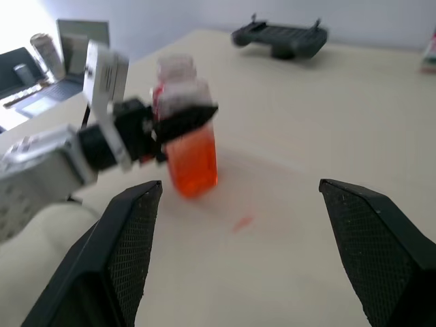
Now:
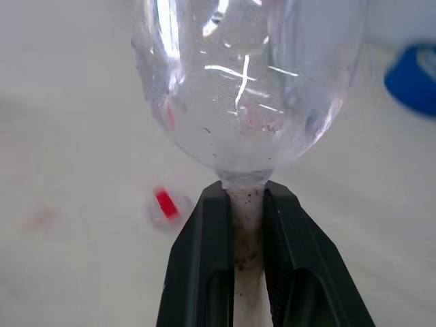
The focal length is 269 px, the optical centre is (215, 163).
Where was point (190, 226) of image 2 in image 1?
on the gripper
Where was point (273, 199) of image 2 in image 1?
on the gripper
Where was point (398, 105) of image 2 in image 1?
out of view
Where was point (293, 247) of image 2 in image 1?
on the gripper
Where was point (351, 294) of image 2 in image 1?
on the gripper
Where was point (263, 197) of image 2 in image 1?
on the gripper
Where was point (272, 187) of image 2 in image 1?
on the gripper
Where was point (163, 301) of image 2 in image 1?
on the gripper
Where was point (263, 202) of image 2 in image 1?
on the gripper
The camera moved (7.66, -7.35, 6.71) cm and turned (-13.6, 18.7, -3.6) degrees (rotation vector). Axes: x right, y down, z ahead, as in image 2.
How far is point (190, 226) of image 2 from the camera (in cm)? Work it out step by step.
Match in image 1: it moves with the camera, so can't triangulate
Depth: about 7.0 cm
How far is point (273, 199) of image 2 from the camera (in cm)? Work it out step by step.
Match in image 1: it moves with the camera, so can't triangulate
Depth: about 7.5 cm
